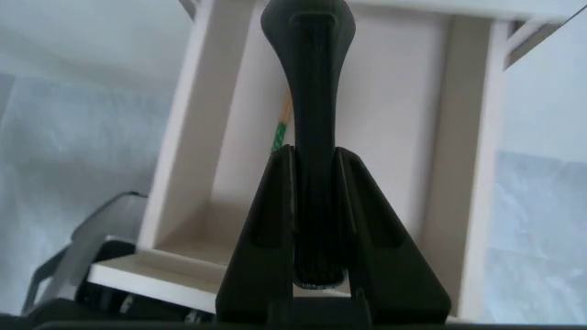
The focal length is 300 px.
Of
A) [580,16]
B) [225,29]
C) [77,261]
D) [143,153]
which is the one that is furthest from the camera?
[143,153]

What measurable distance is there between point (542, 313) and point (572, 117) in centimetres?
59.4

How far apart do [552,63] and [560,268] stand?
70.2 cm

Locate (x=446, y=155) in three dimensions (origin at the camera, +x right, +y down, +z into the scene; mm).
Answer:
(203, -14, 394)

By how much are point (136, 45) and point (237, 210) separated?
0.962ft

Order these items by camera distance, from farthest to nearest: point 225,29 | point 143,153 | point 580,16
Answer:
point 143,153 > point 225,29 > point 580,16

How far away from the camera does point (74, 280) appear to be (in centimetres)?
61.3

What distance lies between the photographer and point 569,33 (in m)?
0.25

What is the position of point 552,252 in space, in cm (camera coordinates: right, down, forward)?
(65.5, 21.9, 74.6)

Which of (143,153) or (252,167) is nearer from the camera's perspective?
(252,167)

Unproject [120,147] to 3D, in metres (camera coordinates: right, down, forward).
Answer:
(-0.528, -0.057, 0.913)

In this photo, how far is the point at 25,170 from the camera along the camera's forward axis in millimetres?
933

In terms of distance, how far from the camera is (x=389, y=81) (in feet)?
1.55

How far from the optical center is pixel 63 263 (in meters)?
0.63

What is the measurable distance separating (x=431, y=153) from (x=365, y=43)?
20.4 cm

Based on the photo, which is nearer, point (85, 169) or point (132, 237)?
point (132, 237)

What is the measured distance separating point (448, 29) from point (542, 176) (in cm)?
57.7

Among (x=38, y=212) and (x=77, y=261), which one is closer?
(x=77, y=261)

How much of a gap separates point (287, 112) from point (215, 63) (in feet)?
0.42

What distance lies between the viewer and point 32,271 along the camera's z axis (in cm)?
91.0

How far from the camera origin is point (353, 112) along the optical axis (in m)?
0.47

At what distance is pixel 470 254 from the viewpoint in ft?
0.99

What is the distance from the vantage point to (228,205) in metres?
0.47
